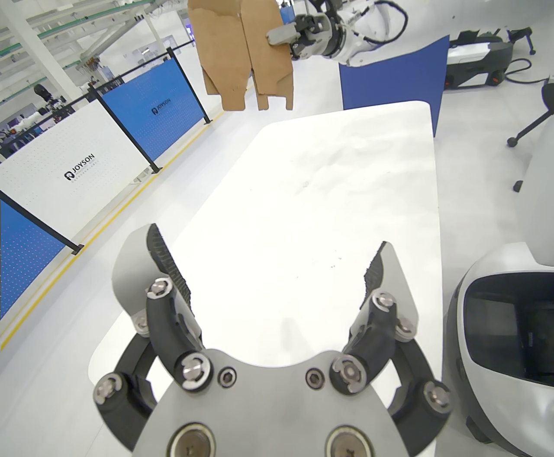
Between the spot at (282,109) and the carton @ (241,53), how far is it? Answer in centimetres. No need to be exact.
312 centimetres
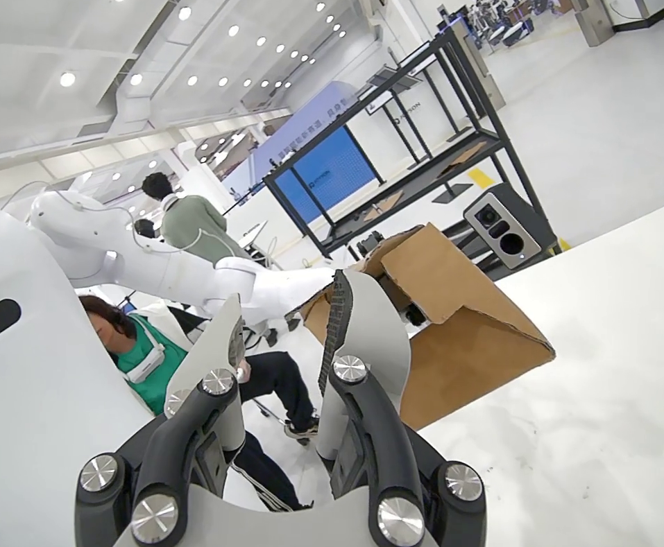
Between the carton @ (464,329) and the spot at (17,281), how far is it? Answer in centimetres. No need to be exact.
38 centimetres
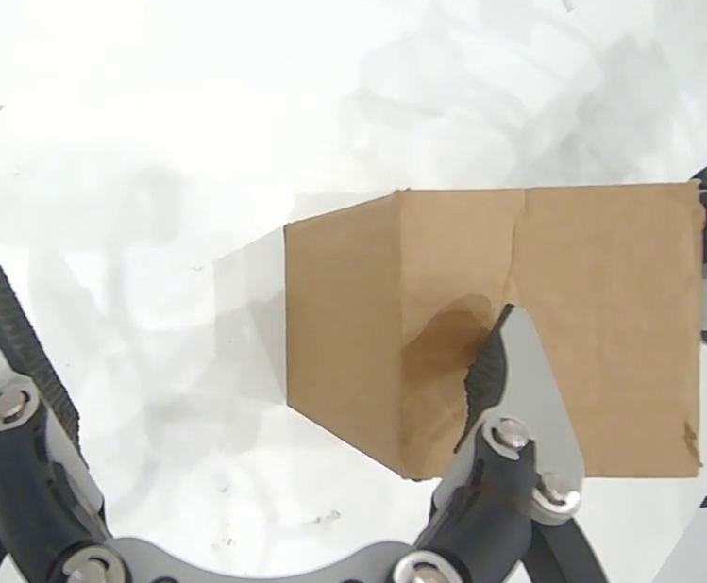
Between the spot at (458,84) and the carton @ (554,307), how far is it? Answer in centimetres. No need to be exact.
16 centimetres
